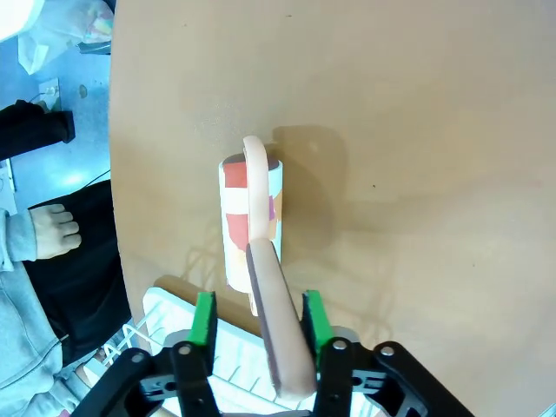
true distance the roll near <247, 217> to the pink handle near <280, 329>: 9 cm.
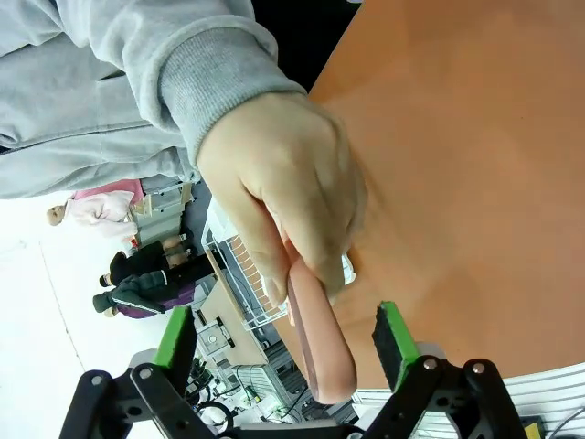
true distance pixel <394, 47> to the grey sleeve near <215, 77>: 30 cm.
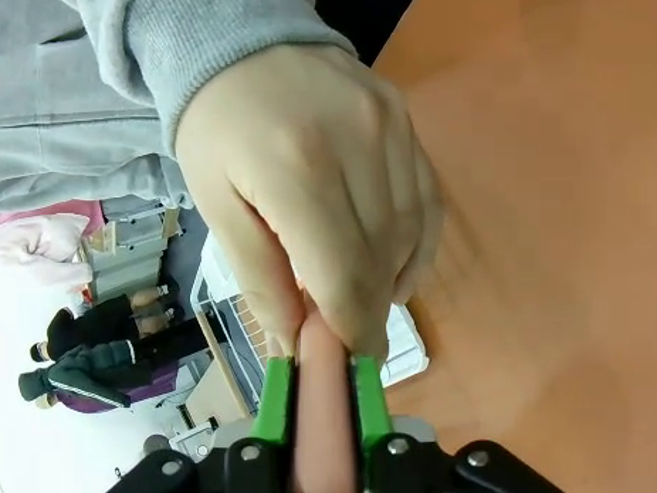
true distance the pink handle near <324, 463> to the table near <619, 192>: 35 cm.
